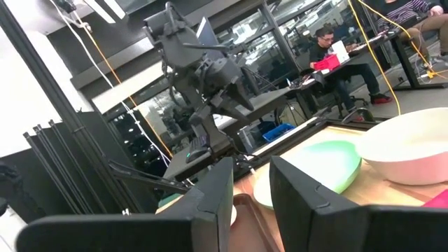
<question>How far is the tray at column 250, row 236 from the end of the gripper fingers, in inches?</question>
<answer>roughly 16.1 in</answer>
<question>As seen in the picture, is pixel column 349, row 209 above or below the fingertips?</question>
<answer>below</answer>
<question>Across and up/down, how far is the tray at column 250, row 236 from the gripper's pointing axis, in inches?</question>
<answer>right 1.3 in, down 12.5 in</answer>
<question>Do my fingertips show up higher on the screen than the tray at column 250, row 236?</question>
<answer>yes</answer>
